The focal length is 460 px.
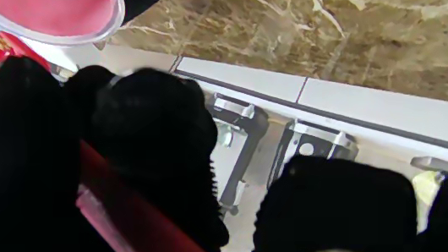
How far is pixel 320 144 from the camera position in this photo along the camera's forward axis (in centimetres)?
66.0

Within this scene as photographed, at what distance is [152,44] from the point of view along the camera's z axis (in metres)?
0.682

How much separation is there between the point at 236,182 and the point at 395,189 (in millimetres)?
649

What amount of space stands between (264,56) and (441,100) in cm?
19.3

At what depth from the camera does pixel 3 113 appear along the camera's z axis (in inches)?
2.75

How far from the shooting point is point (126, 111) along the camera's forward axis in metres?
0.086

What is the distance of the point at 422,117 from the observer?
55.1cm

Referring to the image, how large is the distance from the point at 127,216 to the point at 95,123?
0.022 metres

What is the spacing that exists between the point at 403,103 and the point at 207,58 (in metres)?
0.250

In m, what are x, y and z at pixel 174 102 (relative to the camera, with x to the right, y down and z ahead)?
(-0.010, -0.004, 0.088)

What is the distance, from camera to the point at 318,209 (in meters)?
0.066

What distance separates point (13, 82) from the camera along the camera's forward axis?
7.5 centimetres

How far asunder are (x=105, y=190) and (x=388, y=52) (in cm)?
41.1

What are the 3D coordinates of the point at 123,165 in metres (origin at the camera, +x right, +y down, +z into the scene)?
(-0.019, 0.007, 0.087)

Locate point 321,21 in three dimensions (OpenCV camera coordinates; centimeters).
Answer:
(8.8, -9.7, 44.1)

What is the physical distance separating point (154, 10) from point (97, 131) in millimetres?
498

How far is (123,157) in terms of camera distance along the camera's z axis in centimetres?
8.7

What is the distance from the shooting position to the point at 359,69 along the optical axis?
50.5cm
